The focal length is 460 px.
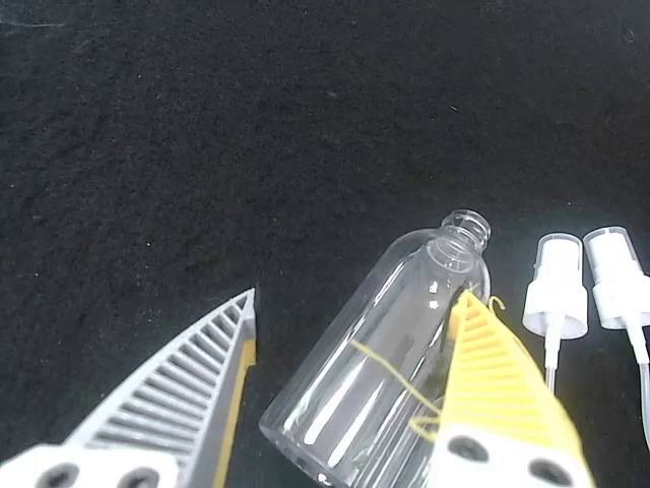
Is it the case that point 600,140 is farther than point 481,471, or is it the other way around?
point 600,140

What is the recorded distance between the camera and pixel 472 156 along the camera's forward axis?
0.778ft

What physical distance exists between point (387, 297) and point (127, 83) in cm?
16.2

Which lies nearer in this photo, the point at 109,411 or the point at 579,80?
the point at 109,411

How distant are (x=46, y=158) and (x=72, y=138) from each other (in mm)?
14

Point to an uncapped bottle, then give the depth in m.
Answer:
[345, 407], 0.149 m

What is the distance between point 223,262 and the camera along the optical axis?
7.47 inches

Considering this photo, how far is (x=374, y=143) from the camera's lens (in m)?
0.232

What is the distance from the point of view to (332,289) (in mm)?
191

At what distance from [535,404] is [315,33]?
0.232 m

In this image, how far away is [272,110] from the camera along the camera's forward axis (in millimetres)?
232

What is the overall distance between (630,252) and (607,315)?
0.031 metres

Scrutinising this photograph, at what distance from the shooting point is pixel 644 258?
0.222m

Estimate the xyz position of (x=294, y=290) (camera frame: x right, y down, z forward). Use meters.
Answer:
(-0.008, 0.021, 0.188)

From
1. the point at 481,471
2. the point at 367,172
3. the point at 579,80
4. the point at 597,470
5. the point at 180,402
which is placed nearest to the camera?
the point at 481,471

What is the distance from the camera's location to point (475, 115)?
9.90 inches

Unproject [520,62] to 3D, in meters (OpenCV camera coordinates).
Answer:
(0.124, -0.106, 0.278)

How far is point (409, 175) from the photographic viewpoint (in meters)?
0.226
